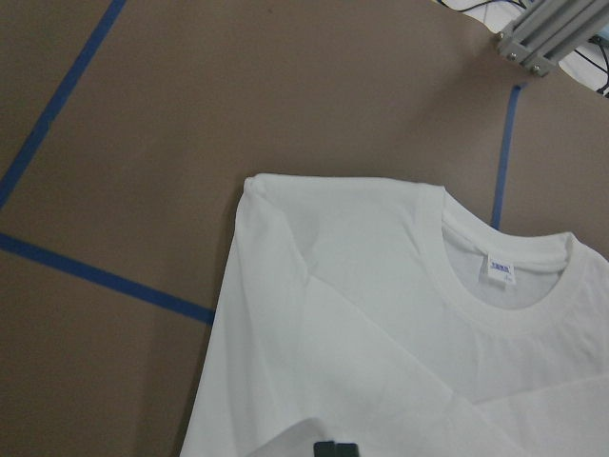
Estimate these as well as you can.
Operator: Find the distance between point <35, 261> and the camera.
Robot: Estimated at 12.0 inches.
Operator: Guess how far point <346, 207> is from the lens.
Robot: 15.3 inches, roughly.
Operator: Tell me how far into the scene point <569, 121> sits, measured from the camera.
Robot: About 19.9 inches.
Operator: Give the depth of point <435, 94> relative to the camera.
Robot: It's roughly 18.0 inches from the lens.
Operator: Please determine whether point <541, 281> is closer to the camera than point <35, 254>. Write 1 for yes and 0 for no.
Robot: 0
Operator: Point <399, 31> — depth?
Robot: 18.4 inches from the camera.
